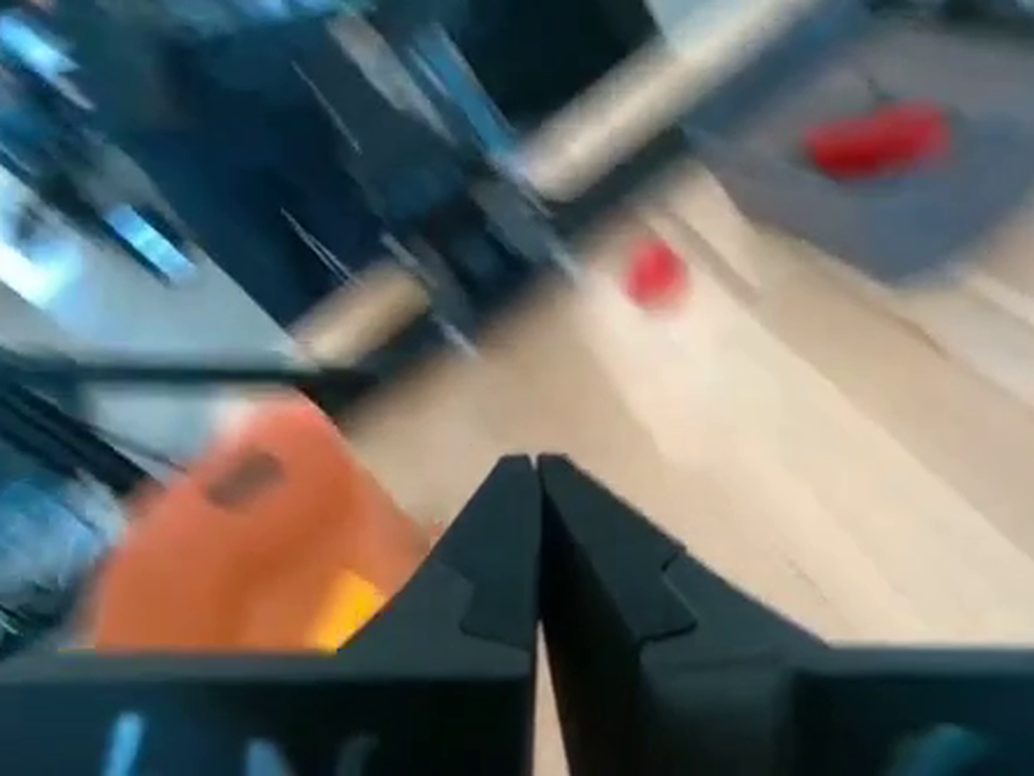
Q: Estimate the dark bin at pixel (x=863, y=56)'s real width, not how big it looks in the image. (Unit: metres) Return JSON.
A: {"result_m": 0.182}
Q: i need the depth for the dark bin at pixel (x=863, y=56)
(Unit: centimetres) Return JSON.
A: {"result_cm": 50.9}
